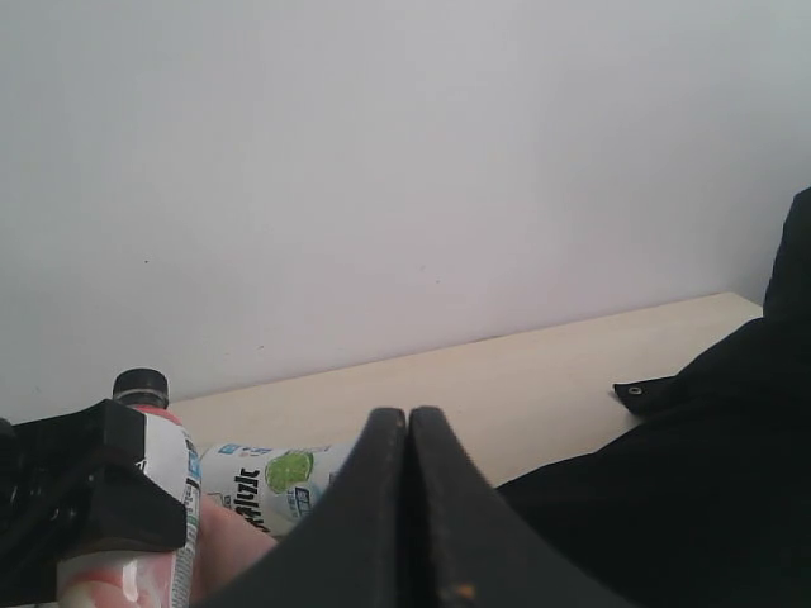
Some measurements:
| gripper-frame in-plane TCP move to the bottle located at <89, 588> (meters; use signs: + is right and up) | (-0.101, -0.089) |
| tool tip to the bottle located at <89, 588> along axis (meters) | 0.054 |
